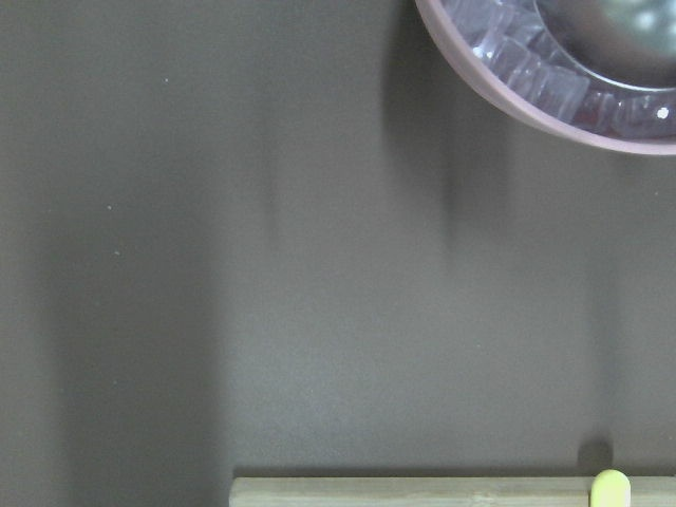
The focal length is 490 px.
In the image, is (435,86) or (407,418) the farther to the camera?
(407,418)

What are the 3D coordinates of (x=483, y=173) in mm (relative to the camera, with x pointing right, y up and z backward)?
(78, 42, -265)

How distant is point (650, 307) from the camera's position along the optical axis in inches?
10.87

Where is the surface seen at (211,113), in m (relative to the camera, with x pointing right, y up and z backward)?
(-0.067, 0.073, -0.257)

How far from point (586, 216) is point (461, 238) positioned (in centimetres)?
7.0

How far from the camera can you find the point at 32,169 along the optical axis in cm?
25.8

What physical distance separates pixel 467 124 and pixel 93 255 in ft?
0.700

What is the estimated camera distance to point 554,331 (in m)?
0.276

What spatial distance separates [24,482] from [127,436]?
66 millimetres

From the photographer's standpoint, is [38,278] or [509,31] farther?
[38,278]

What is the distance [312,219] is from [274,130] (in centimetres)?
5.1

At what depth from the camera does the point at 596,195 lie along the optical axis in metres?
0.268

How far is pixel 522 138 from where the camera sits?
0.263 m

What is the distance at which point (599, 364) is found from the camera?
0.279m

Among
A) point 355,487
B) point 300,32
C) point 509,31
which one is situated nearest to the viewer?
point 509,31

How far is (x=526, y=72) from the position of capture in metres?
0.196

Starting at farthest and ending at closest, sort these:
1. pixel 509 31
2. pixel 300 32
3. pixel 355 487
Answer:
pixel 355 487 > pixel 300 32 > pixel 509 31

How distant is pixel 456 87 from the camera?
0.259 m

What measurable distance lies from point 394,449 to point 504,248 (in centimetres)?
13.1

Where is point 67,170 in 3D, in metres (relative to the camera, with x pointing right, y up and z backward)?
(-0.144, 0.043, -0.259)

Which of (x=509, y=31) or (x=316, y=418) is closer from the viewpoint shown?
(x=509, y=31)

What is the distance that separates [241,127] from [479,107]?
0.416 ft

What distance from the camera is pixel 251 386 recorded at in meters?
0.275
